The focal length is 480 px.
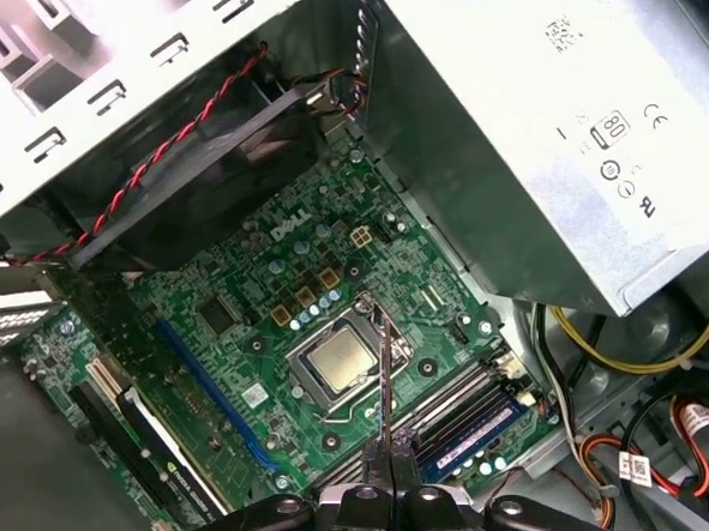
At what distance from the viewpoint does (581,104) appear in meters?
0.152

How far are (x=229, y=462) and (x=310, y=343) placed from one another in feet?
0.259

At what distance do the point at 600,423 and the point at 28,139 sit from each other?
32.8cm

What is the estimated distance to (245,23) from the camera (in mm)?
136

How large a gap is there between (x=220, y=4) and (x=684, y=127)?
5.87 inches

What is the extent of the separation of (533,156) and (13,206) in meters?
0.155

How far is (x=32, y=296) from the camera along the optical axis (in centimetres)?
24.3

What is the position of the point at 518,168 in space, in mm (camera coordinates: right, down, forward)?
(53, -31, 152)

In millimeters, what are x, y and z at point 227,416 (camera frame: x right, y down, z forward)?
(-75, 89, 278)

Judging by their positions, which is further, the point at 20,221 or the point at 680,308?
the point at 680,308

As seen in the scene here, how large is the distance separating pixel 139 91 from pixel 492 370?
23.6cm

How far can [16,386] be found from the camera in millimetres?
277

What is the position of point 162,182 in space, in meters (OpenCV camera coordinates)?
(-0.059, -0.026, 0.147)

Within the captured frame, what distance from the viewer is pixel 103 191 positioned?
0.151m

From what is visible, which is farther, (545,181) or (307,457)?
(307,457)

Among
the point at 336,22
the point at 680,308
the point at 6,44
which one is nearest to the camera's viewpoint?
the point at 336,22

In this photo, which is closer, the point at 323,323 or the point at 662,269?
the point at 662,269

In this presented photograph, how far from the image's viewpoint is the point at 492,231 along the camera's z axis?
209 mm

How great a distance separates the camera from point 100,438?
0.936ft

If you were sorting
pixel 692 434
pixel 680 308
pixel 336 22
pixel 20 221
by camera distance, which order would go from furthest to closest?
pixel 680 308 > pixel 692 434 > pixel 336 22 > pixel 20 221

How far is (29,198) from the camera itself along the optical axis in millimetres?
145

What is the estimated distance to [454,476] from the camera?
0.280 m

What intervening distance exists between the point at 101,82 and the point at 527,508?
0.155m
